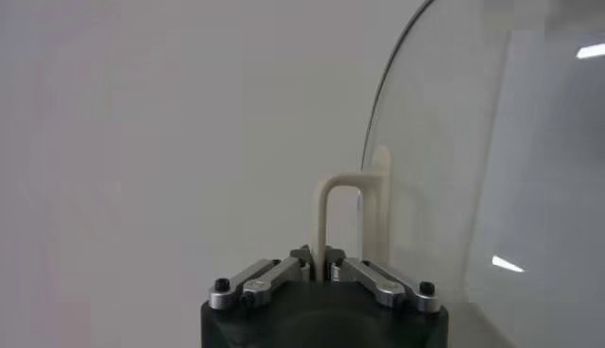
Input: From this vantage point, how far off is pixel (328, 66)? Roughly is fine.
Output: Around 55 centimeters.
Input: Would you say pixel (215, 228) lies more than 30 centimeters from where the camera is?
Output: Yes.
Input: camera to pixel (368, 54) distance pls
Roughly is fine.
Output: About 55 centimeters from the camera.
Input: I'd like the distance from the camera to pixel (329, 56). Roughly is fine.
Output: Its depth is about 55 centimeters.
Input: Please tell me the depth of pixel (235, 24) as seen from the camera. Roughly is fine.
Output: Around 56 centimeters.
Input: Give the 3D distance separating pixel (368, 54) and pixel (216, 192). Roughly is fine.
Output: Roughly 37 centimeters.
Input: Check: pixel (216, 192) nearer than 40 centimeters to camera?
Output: No.
